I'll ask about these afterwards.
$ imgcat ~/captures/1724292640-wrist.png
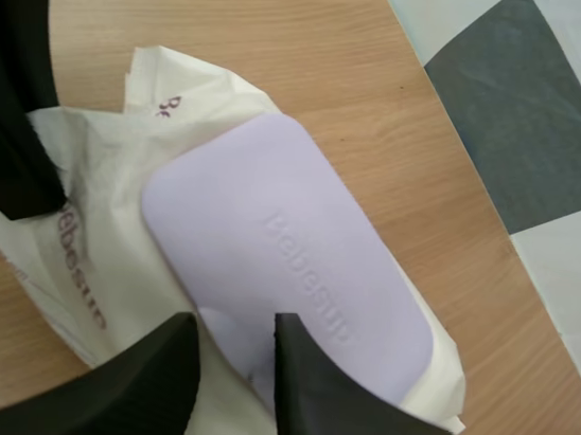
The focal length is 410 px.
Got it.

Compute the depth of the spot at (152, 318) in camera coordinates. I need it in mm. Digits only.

123

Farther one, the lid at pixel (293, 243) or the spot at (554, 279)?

spot at (554, 279)

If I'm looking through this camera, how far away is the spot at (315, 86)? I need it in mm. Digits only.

290

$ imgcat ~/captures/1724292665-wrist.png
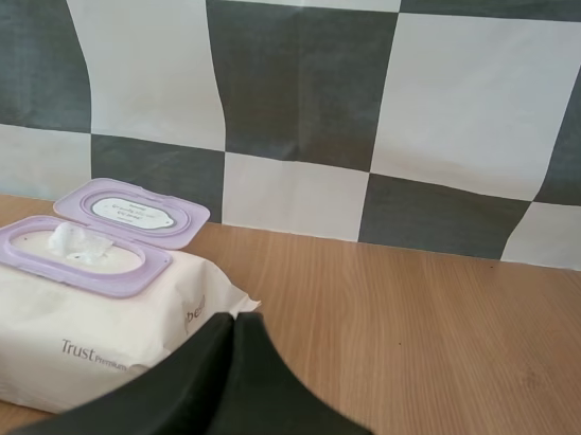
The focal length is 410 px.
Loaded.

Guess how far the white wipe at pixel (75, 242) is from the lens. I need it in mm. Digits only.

274

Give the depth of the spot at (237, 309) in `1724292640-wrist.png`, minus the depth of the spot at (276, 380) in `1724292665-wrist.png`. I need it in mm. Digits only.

57

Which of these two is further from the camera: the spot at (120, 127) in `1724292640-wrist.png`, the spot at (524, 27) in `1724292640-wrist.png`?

spot at (524, 27) in `1724292640-wrist.png`

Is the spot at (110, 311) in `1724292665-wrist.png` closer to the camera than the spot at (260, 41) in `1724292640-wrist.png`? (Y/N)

Y

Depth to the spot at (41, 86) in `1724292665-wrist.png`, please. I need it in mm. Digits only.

425

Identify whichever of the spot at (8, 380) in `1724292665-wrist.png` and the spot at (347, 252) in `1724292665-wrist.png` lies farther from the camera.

spot at (347, 252) in `1724292665-wrist.png`

